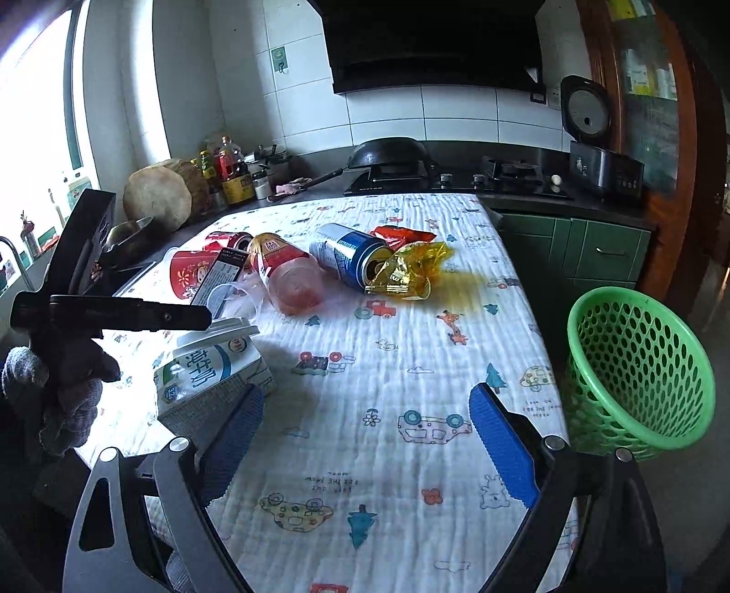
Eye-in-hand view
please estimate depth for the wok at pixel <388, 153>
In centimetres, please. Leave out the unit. 85.7
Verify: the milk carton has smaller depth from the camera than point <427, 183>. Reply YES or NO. YES
